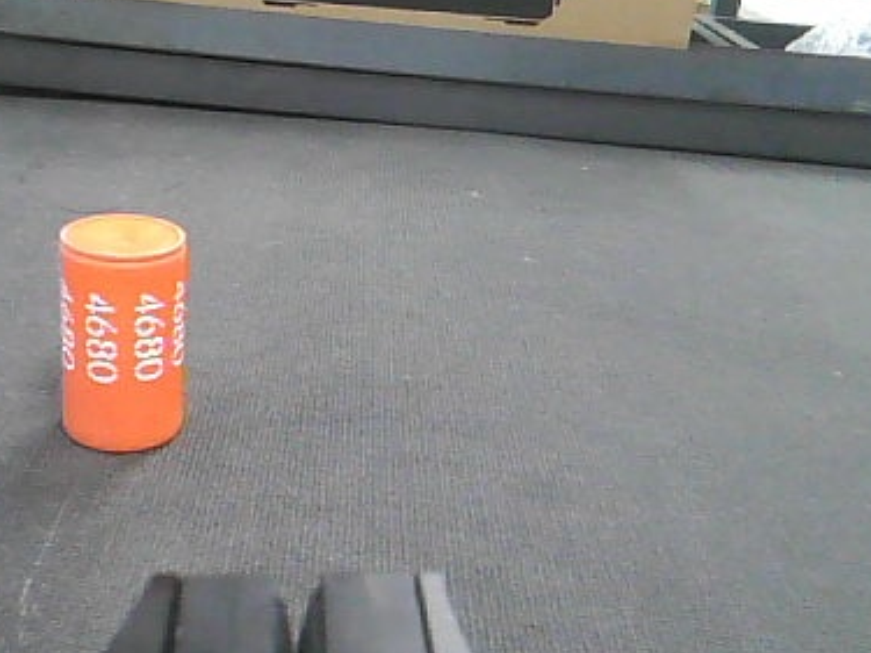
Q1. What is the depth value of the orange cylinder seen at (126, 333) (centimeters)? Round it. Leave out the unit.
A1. 41

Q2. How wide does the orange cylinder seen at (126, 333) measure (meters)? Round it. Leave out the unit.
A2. 0.04

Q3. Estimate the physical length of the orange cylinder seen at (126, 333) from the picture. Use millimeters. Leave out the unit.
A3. 88

